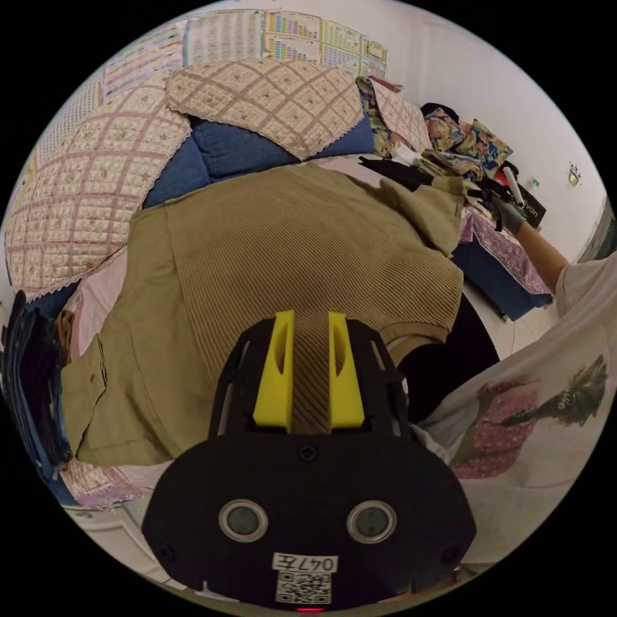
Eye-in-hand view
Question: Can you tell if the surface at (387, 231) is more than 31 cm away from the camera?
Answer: Yes.

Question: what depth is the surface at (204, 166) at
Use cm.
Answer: That's 63.8 cm.

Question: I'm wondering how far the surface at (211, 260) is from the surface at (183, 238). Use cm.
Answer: About 18.3 cm, straight-line.

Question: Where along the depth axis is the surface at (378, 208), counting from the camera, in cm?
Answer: Roughly 59.2 cm.

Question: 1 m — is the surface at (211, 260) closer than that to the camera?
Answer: Yes.

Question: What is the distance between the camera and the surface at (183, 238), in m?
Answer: Estimated at 0.477 m.

